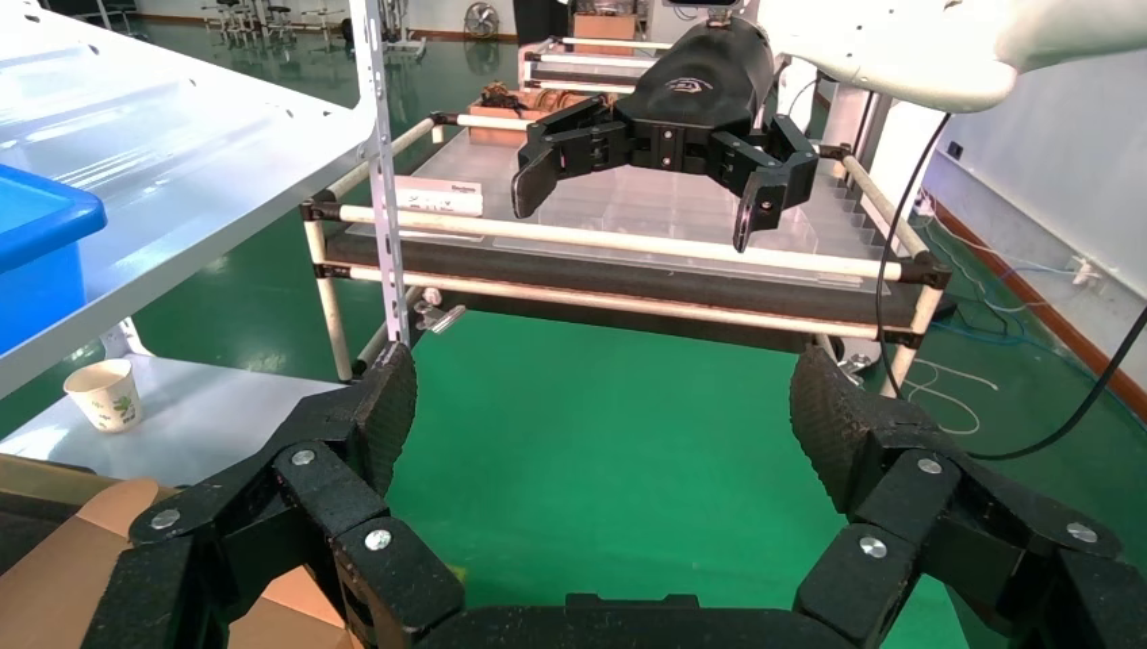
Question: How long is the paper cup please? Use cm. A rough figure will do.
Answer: 9 cm.

